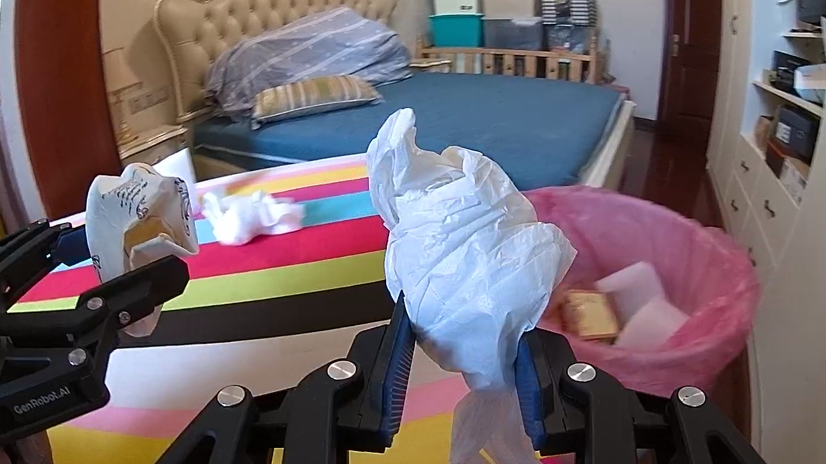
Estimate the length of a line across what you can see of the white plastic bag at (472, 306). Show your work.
Real size ≈ 4.4 cm
Opposite edges: (415, 327), (562, 276)
Apparent size = √((562 - 415)² + (327 - 276)²) = 156 px
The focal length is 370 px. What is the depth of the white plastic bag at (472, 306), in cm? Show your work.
Depth = focal length · real size / apparent size = 370 · 4.4 / 156 = 10.4 cm
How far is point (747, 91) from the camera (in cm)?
138.6
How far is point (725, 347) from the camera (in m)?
0.17
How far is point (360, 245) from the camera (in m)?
0.33
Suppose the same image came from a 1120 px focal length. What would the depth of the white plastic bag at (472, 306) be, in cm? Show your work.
Depth = focal length · real size / apparent size = 1120 · 4.4 / 156 = 31.6 cm
